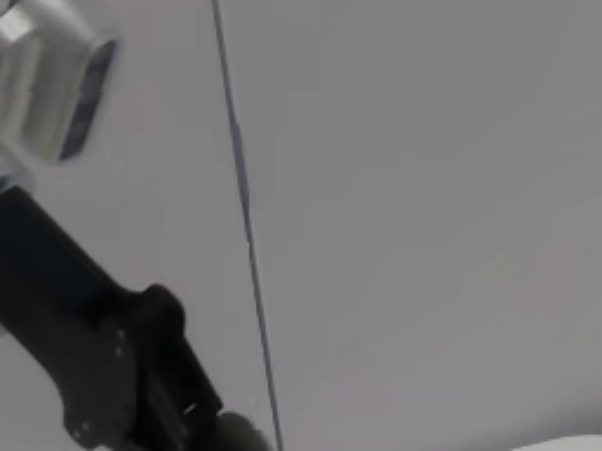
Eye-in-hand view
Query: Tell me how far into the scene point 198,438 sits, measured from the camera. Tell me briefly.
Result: It's 55 cm away.
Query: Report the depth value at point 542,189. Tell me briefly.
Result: Point 542,189 sits about 90 cm away.
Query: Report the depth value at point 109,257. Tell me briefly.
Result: It's about 81 cm away.
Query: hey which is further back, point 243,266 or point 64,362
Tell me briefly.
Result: Point 243,266 is the farther one.
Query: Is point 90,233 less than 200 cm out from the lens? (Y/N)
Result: Y
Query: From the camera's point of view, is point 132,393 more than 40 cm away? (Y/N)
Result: Y
